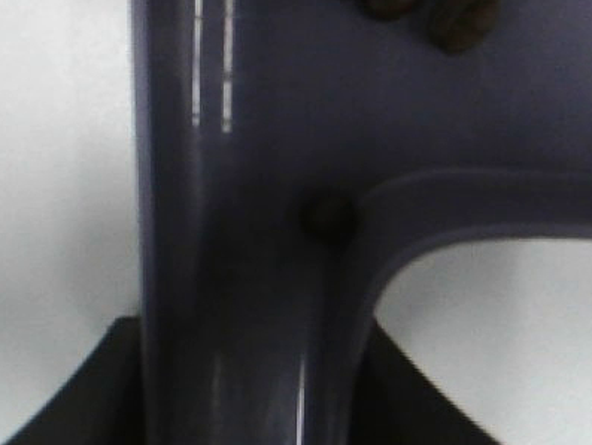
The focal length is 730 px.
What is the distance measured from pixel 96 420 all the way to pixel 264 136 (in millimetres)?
50

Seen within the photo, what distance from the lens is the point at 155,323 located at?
0.119m

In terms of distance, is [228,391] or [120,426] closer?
[120,426]

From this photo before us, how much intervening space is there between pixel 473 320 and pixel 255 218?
38 millimetres

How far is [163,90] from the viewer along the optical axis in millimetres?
108

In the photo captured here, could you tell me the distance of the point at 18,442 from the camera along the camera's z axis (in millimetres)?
81

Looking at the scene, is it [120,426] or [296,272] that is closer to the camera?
[120,426]

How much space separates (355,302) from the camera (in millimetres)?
119

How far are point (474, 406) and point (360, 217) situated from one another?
38 millimetres

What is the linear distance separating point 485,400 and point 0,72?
3.66 inches

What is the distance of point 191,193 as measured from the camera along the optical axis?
0.377 feet

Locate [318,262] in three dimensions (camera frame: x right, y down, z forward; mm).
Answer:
(4, 6, 121)

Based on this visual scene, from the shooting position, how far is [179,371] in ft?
0.399

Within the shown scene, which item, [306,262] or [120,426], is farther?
[306,262]

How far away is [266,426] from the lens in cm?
12.6

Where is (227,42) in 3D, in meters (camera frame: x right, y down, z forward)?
(-0.010, -0.027, 0.110)

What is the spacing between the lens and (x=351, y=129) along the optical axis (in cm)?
11.6

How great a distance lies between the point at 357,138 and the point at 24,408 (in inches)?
2.80

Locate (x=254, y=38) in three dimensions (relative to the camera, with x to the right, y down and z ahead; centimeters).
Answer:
(-0.6, -2.8, 11.0)

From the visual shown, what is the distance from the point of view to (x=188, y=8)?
4.17 inches

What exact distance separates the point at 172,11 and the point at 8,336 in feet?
0.193
